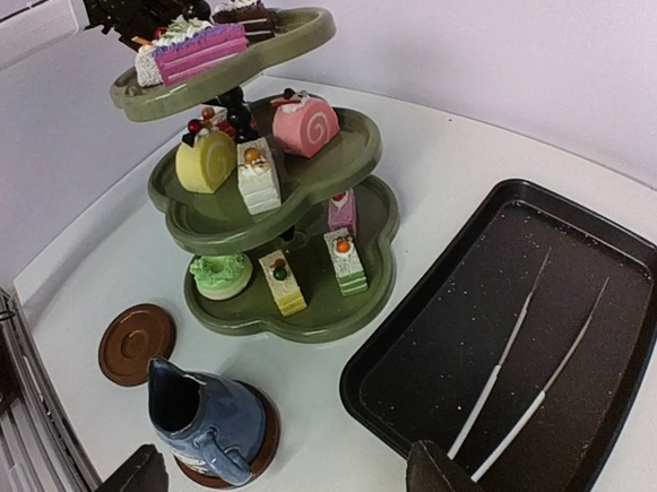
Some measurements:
Estimate depth: the black tray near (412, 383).
A. 18.5 centimeters B. 59.0 centimeters C. 33.0 centimeters
C.
how far is the blue-grey pot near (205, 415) off the gripper centerline, left or right?
A. 6.1 centimeters right B. 6.1 centimeters left
B.
Would you need to slide right to line up with the black tray?
A. No B. Yes
B.
Along the direction of approach, how far does the blue-grey pot lie ahead of the tips?
A. 13.5 centimeters B. 7.5 centimeters C. 24.3 centimeters
A.
